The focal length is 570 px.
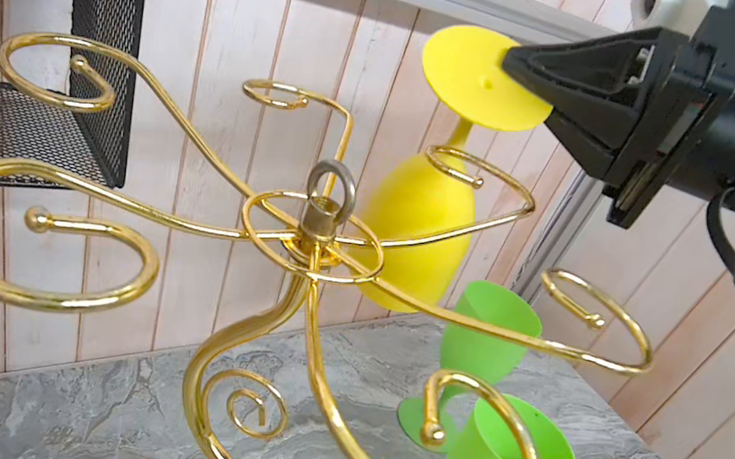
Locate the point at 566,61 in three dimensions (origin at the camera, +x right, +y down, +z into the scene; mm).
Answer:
(102, -78, 321)

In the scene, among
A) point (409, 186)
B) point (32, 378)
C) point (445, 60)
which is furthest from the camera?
point (32, 378)

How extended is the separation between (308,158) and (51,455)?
342 mm

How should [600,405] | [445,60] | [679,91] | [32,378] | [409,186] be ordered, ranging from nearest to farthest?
[679,91], [445,60], [409,186], [32,378], [600,405]

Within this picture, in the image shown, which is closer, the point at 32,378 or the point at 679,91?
the point at 679,91

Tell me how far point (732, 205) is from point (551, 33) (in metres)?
0.367

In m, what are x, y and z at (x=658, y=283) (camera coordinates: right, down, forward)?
(0.399, 0.076, 0.816)

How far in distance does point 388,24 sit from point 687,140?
334 millimetres

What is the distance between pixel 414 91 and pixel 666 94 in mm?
365

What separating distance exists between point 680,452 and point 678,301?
197 millimetres

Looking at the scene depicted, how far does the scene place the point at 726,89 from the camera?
0.260 m

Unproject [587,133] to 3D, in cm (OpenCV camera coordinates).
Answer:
(11.0, -4.2, 30.7)

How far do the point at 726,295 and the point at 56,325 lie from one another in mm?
787

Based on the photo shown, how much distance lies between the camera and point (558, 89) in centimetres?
30.6

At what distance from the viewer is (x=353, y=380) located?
2.062 ft

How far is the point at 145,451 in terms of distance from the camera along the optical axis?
45.5cm

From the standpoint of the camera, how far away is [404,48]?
58.1 cm

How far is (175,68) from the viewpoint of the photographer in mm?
455

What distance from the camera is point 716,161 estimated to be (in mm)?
285

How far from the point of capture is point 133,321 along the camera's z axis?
53.9 centimetres

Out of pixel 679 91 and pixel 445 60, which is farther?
pixel 445 60

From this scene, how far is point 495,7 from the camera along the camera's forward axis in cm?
55.8
